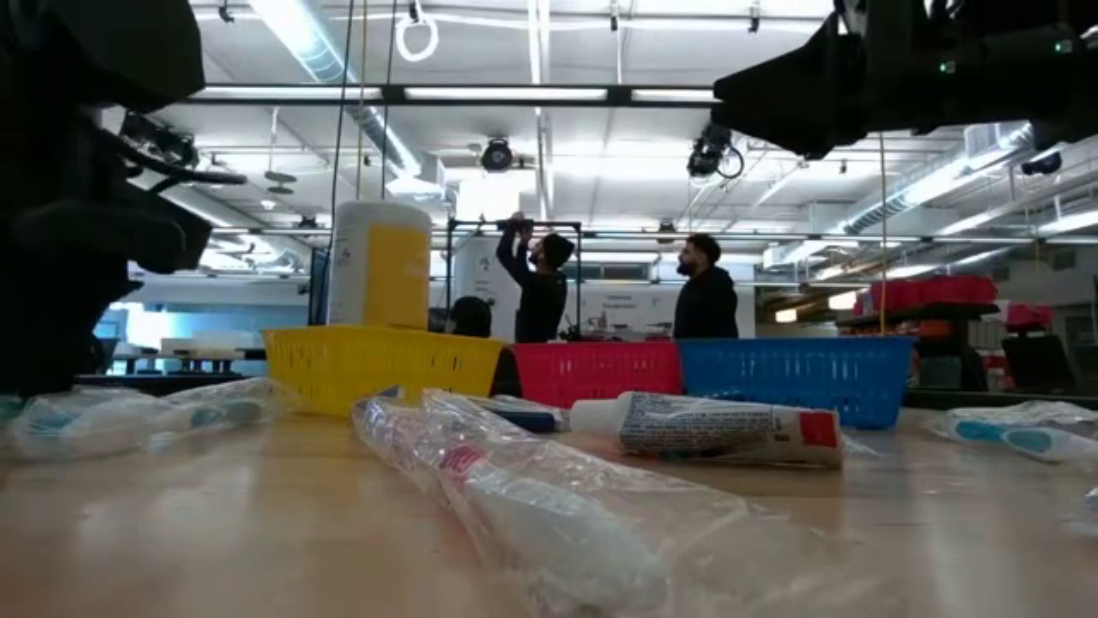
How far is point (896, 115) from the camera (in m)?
0.360
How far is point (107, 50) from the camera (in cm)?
24.4
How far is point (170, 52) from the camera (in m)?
0.269
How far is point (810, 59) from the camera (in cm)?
34.6
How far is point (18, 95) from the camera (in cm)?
27.7
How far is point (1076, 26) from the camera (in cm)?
34.7
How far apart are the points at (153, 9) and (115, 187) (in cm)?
10.2
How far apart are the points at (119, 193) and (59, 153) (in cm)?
3.1
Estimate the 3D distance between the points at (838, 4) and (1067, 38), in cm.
13.4
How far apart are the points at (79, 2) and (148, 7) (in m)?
0.029
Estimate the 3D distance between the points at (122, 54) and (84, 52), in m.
0.014
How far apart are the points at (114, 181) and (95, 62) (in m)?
0.082
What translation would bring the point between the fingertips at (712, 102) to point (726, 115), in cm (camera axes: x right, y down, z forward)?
1.7, 0.2, 2.4
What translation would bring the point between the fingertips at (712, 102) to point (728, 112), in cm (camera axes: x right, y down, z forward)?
1.9, -0.1, 2.3
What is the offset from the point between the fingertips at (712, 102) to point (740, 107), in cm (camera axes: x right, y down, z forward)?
2.7, -0.4, 2.2
